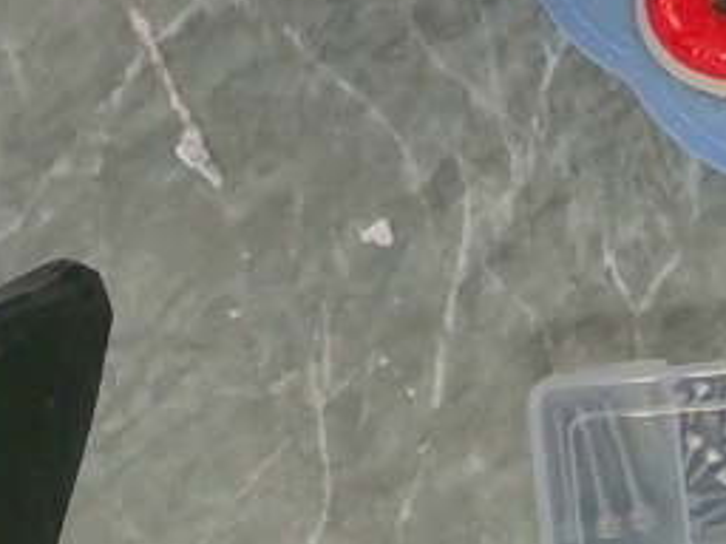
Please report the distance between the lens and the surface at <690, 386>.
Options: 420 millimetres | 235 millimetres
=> 420 millimetres
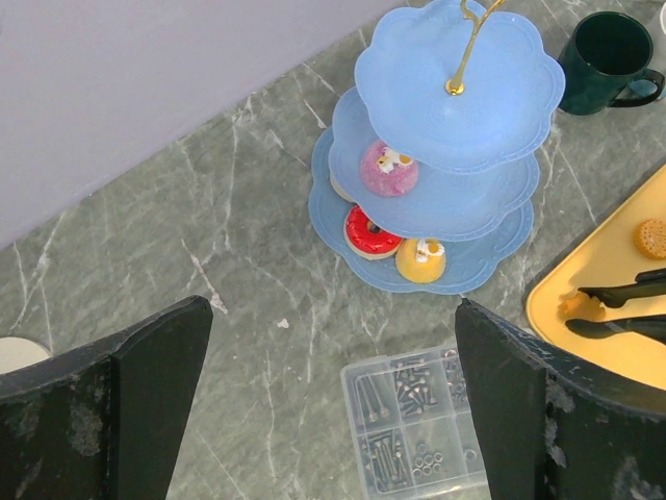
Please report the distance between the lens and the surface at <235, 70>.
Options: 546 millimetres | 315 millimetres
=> 546 millimetres
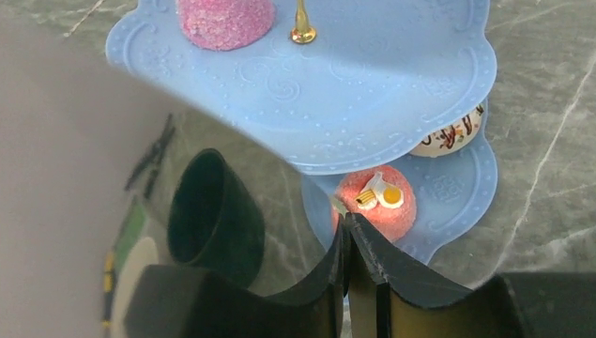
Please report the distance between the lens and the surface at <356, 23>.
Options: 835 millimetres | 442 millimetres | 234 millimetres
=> 234 millimetres
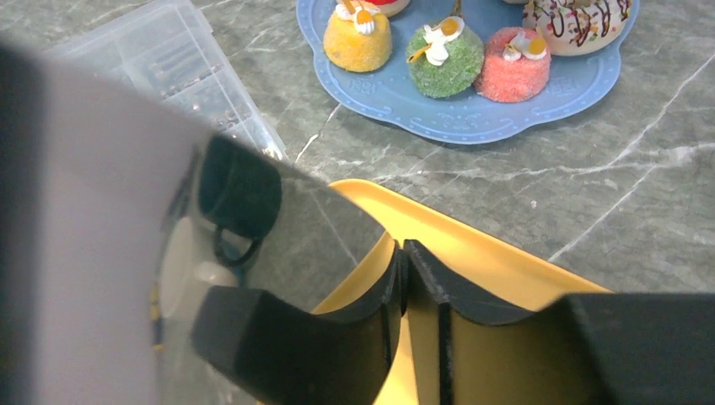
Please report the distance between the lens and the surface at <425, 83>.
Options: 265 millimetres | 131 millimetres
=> 265 millimetres
